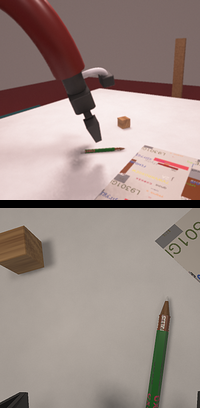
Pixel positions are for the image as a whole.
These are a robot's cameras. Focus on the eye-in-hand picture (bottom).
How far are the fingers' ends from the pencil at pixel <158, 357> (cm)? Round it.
roughly 6 cm
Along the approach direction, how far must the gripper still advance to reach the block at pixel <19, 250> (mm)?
Close to 74 mm.
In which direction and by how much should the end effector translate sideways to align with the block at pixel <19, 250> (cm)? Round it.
I'd say 8 cm to the left.
